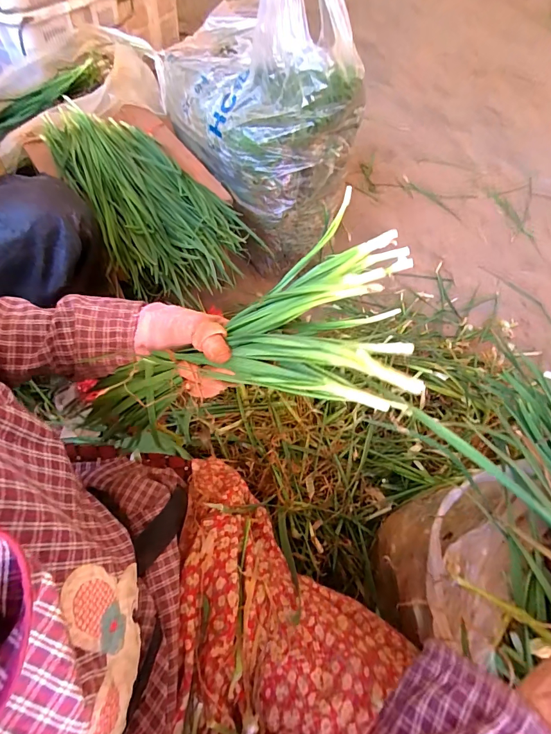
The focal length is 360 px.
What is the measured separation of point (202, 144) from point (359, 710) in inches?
40.27

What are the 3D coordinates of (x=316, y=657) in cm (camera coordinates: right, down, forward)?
(4.0, 27.9, 34.4)

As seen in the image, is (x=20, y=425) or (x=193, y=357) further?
(x=193, y=357)

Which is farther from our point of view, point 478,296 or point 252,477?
point 478,296

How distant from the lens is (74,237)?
51.7 centimetres

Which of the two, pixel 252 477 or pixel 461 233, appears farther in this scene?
pixel 461 233

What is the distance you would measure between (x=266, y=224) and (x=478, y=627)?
830 mm

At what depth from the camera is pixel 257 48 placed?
668 mm

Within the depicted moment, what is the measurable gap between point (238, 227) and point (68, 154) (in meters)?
0.359

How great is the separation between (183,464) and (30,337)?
27.0 cm

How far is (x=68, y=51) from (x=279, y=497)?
129.1 centimetres

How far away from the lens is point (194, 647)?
34.6 centimetres

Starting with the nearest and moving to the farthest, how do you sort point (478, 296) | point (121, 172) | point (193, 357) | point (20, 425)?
point (20, 425) → point (193, 357) → point (121, 172) → point (478, 296)

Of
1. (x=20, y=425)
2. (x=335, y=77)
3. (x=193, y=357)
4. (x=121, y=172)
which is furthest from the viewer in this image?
(x=121, y=172)

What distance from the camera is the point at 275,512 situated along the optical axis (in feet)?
1.931

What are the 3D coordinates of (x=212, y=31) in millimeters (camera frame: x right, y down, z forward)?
(-149, -801, 854)

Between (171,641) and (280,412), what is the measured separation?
0.449 metres

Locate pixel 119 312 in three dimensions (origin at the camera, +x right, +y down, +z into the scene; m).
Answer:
(-0.156, -0.054, 0.358)

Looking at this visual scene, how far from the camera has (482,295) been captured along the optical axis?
1108 millimetres

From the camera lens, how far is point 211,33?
0.857 m

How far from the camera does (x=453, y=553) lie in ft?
1.167

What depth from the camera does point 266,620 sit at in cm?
35.5

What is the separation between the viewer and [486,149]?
1540 mm
